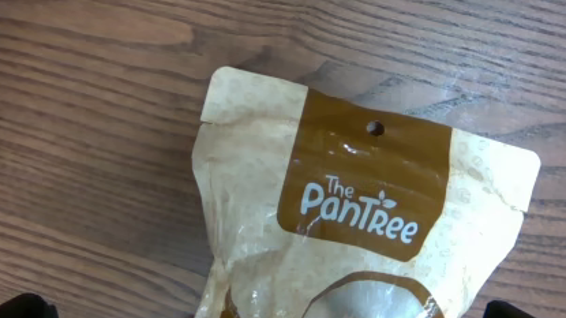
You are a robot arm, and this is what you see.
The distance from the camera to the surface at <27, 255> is 9.3 inches.
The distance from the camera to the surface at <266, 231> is 7.1 inches.
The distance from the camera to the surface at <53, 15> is 8.7 inches.
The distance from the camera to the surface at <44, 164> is 9.1 inches.
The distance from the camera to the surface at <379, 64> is 8.3 inches.
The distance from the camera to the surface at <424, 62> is 8.2 inches.
